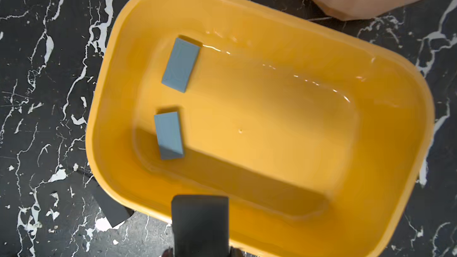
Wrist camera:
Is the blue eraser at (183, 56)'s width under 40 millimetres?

yes

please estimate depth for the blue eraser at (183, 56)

Somewhere near 207 millimetres.

